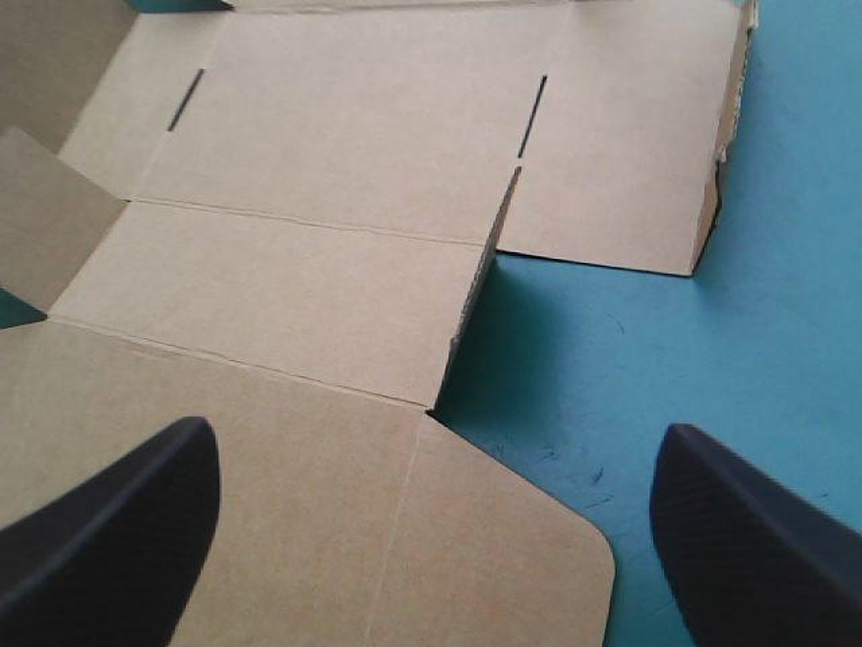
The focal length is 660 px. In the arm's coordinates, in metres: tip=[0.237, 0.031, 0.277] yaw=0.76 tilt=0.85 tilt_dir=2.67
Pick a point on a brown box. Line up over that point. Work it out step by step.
Brown box: at (337, 270)
Going straight down, the gripper lands at: (589, 545)
Offset right in the picture ≈ -0.134 m
Offset up in the picture ≈ 0.154 m
Picture right, in the arm's axes = (cos(yaw), sin(yaw)) = (cos(0.76), sin(0.76)) = (0.725, 0.689)
Picture up, in the arm's axes = (-sin(yaw), cos(yaw)) = (-0.689, 0.725)
Move = offset right * picture right + offset up * picture up = -0.134 * (0.725, 0.689) + 0.154 * (-0.689, 0.725) = (-0.203, 0.019) m
Target = tip + move = (0.237, 0.031) + (-0.203, 0.019) = (0.034, 0.050) m
Distance to move = sqrt((-0.203)^2 + 0.019^2) = 0.204 m
Lined up before the move (within 0.02 m)? 0.204 >= 0.02, so no
